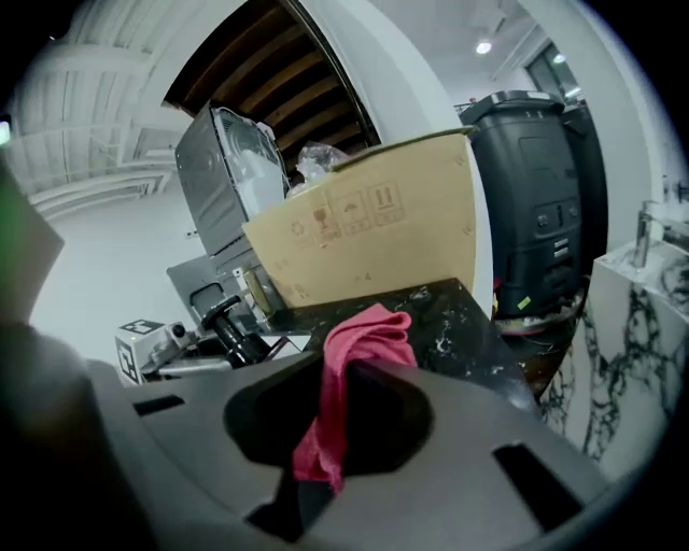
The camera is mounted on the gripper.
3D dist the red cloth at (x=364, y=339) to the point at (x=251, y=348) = 0.12 m.
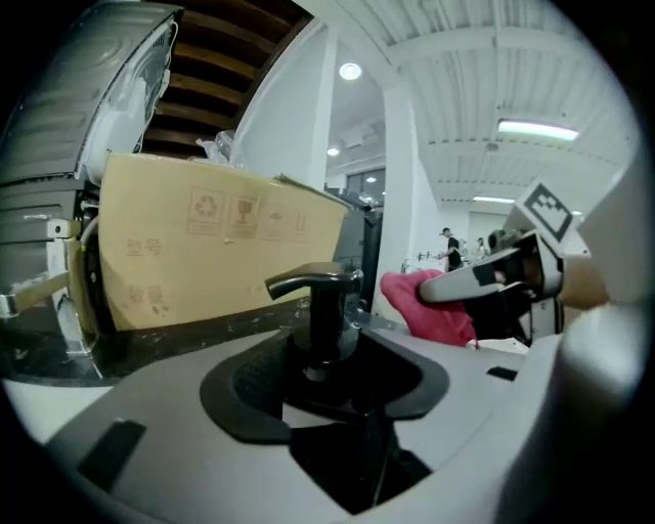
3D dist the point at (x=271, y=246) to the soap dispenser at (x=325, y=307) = 0.24 m.
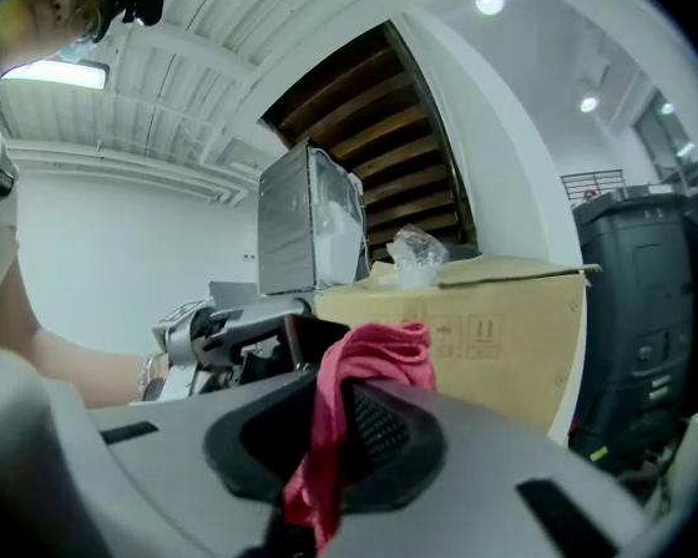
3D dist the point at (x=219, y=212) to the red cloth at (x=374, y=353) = 2.83 m.
